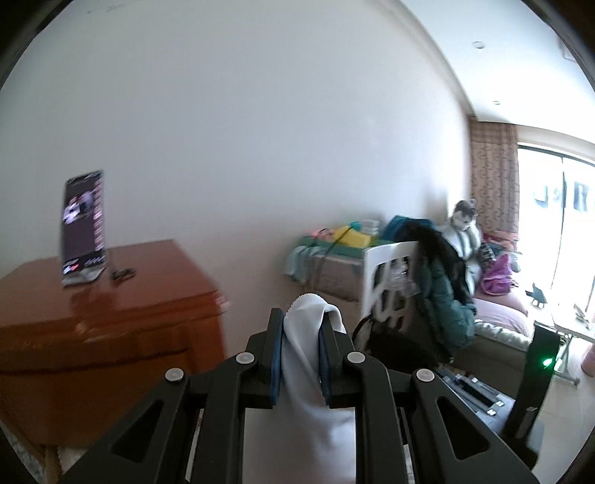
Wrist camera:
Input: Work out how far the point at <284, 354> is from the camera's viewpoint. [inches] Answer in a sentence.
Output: The z-distance from the camera to the point at <284, 354> is 4.0 inches.
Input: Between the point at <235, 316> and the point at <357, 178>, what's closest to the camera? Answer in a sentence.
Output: Of the point at <235, 316> and the point at <357, 178>, the shallower in depth is the point at <235, 316>.
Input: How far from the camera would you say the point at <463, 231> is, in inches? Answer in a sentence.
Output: The point at <463, 231> sits 62.9 inches from the camera.
